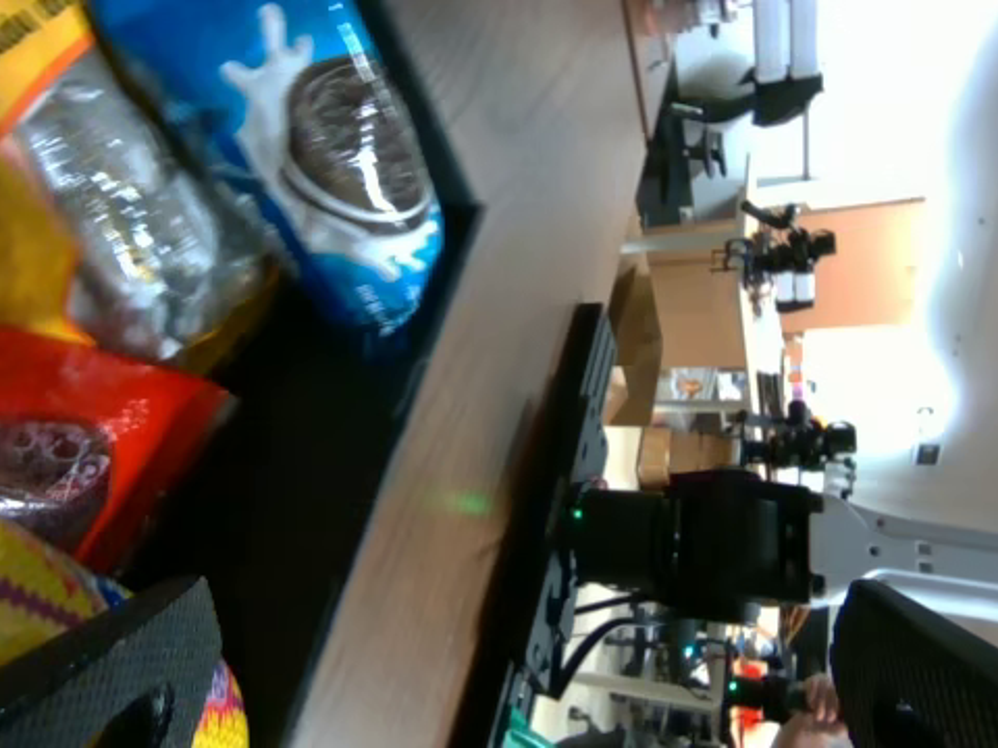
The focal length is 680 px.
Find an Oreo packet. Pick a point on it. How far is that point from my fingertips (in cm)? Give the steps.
Where the fingertips would meet: pixel (510, 613), depth: about 9.5 cm
Oreo packet: pixel (258, 73), depth: about 12.5 cm
Forward = object depth - fingertip depth = 12.5 - 9.5 = 3.0 cm
Right of the fingertips: about -4.7 cm
Down from the fingertips: about -9.0 cm
Distance = sqrt(forward^2 + right^2 + down^2) = sqrt(3.0^2 + (-4.7)^2 + (-9.0)^2) = 10.6 cm
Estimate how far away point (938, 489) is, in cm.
396.9
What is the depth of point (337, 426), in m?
0.166
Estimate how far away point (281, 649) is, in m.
0.135
